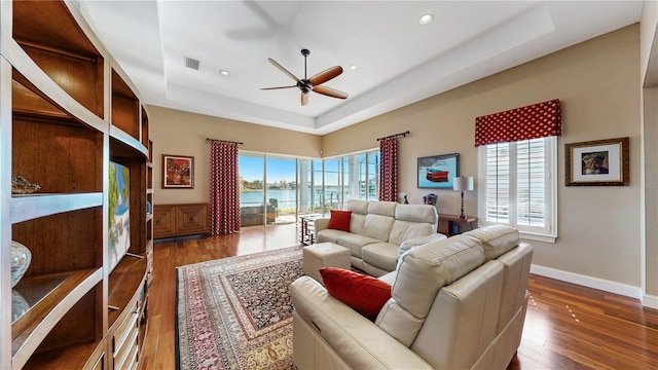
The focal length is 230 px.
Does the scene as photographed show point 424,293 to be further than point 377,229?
No

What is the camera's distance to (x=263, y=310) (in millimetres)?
2277

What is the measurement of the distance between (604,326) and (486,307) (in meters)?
2.09

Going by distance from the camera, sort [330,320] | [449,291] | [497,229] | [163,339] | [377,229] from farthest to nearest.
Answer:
[377,229] > [163,339] > [497,229] > [330,320] > [449,291]

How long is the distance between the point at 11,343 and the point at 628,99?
189 inches

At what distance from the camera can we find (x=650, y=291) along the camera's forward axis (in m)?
2.34

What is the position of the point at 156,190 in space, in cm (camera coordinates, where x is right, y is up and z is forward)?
(-387, -13, 514)

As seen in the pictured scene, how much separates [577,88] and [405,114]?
2620 mm

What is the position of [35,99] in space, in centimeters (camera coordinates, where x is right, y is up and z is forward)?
(-110, 32, 85)

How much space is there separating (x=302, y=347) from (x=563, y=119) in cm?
412

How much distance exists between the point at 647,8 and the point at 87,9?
5.34 metres

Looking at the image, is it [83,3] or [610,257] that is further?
[610,257]

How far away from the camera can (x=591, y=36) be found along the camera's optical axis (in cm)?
278

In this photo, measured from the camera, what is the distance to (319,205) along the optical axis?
768cm

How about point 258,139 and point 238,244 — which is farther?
point 258,139

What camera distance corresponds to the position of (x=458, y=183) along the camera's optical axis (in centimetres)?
377

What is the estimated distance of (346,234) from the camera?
3641 millimetres

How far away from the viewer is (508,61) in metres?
3.23

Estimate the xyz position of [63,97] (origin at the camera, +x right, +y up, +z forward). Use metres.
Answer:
(-0.84, 0.28, 0.72)

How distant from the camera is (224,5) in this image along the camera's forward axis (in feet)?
8.52

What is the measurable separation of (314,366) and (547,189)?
3773 mm

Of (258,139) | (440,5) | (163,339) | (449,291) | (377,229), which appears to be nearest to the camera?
(449,291)

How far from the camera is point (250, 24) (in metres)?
2.90
